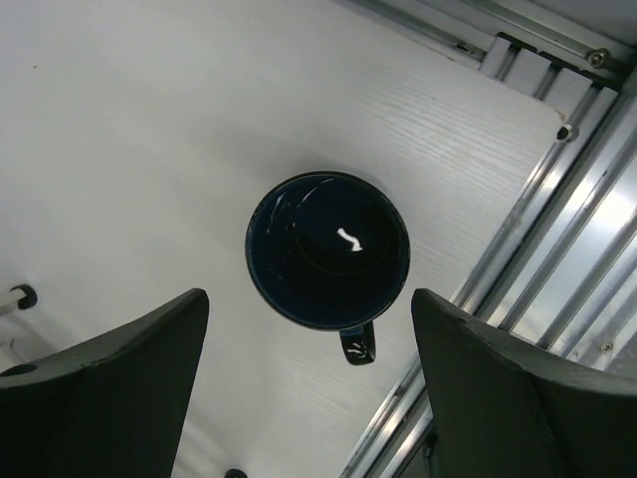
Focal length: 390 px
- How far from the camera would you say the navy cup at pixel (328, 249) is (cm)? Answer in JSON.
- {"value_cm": 29.5}
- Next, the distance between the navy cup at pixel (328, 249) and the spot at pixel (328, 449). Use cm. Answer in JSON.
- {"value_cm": 18.1}
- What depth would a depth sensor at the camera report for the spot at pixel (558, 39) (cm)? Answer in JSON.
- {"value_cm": 25.8}
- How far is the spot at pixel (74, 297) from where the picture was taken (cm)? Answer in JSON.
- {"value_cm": 34.8}
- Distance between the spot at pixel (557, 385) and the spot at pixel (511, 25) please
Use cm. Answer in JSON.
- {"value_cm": 27.5}
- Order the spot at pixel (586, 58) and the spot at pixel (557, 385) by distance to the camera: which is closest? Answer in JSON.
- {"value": "spot at pixel (557, 385)"}
